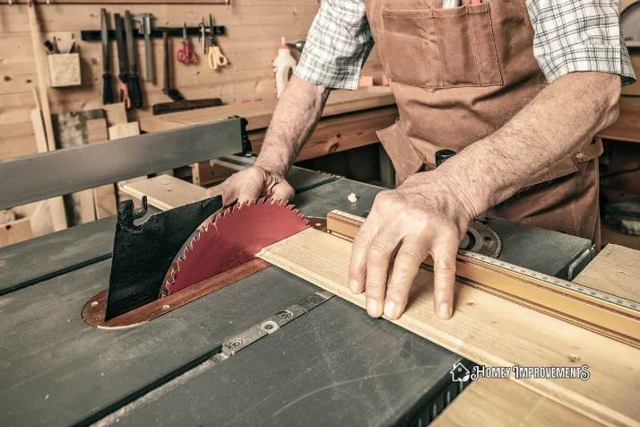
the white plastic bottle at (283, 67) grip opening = 0.07 meters.
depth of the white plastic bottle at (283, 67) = 2.65 meters.
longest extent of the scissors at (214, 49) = 0.18 meters.
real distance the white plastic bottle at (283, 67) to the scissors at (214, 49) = 0.26 meters.
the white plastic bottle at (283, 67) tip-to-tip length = 0.21 meters.
